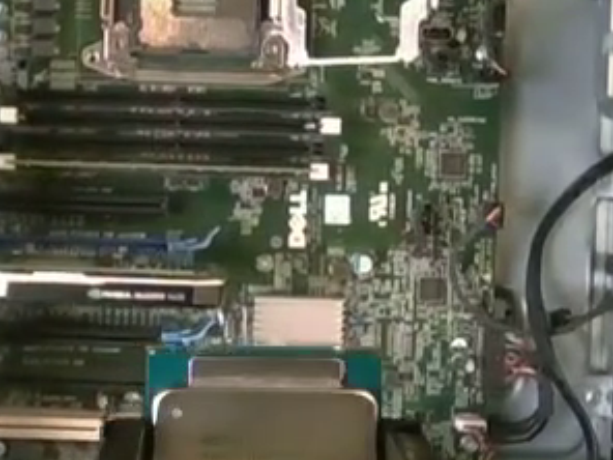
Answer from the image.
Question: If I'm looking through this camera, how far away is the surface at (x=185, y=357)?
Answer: ~15.9 cm.

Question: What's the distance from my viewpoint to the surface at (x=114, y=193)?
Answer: ~37.1 cm.

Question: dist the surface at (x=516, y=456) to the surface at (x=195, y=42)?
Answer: ~25.0 cm.

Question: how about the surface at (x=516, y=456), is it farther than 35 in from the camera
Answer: Nope.

